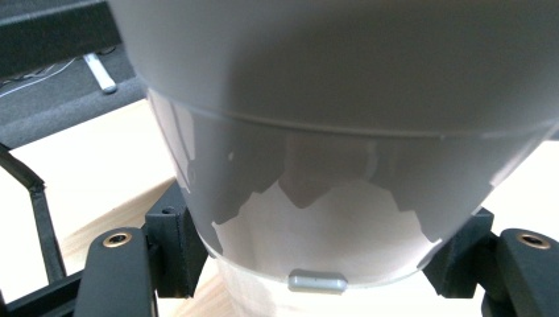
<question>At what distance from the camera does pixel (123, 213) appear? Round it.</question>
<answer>About 13 inches</answer>
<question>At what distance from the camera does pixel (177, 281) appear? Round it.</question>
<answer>About 3 inches</answer>
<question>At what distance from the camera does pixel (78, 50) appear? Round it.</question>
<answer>About 4 inches</answer>
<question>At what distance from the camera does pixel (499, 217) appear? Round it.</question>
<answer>About 12 inches</answer>
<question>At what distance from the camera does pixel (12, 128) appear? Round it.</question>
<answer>About 53 inches</answer>
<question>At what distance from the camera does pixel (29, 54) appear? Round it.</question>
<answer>About 4 inches</answer>
